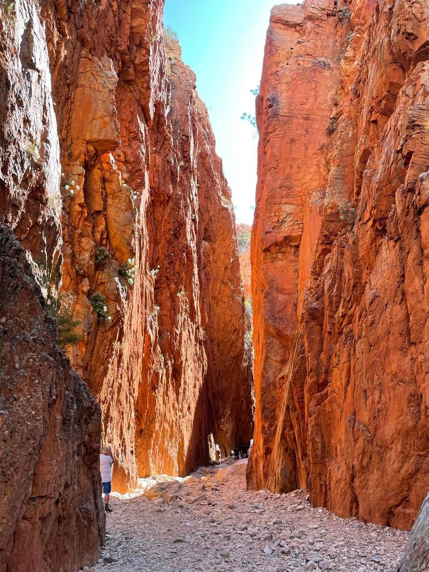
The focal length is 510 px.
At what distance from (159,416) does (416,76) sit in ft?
52.4

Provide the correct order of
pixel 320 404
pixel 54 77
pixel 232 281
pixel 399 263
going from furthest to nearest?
pixel 232 281 → pixel 54 77 → pixel 320 404 → pixel 399 263

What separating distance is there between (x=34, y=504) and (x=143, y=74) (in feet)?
61.8

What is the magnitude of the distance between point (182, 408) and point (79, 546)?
19.2 m

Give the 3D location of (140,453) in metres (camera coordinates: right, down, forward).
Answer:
(-2.82, 6.38, 19.47)

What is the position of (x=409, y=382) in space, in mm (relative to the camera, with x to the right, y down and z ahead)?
(3133, 1560, 8219)

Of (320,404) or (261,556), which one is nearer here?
(261,556)

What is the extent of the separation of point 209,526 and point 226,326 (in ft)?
90.9

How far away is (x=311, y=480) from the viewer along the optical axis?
1155cm

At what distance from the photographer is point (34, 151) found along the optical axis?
1118 cm

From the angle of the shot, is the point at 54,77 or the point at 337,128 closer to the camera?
the point at 54,77

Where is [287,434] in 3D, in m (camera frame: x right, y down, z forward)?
(2.12, 4.34, 14.88)

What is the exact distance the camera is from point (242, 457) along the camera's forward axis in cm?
3653

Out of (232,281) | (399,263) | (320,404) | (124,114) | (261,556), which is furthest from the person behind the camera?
(232,281)

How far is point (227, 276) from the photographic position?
3791cm

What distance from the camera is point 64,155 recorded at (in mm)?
15430

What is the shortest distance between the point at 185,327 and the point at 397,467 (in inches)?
755

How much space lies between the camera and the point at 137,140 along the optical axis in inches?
771

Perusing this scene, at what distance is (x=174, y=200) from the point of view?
25281mm

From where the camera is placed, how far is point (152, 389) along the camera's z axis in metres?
20.9

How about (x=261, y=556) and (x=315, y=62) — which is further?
(x=315, y=62)

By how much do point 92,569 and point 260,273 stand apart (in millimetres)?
15771

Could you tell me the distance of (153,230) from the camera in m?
22.9
